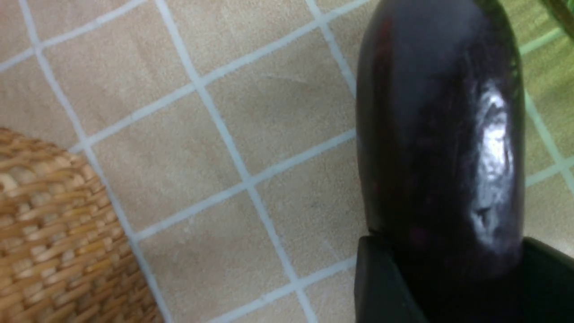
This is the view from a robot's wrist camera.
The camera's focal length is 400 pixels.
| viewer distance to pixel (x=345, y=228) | 143 mm. |
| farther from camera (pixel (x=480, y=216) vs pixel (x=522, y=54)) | Pixel (x=522, y=54). |
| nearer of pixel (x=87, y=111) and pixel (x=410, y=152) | Pixel (x=410, y=152). |
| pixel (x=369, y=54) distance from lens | 114 mm. |
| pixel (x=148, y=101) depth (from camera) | 152 mm. |
